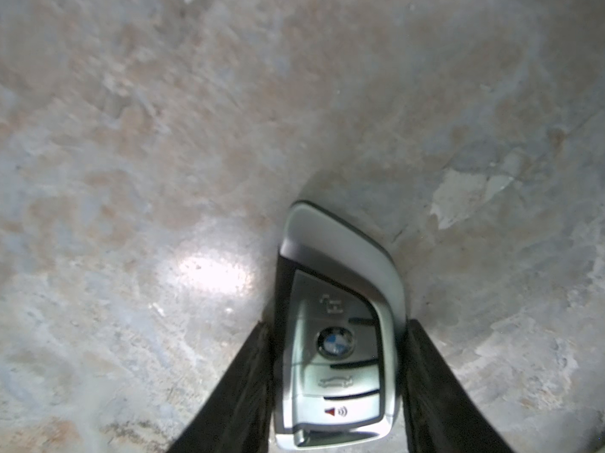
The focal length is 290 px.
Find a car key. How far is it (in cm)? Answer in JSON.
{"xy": [342, 357], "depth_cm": 8.6}
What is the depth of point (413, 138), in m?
0.082
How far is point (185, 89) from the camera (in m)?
0.075
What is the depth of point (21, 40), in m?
0.069
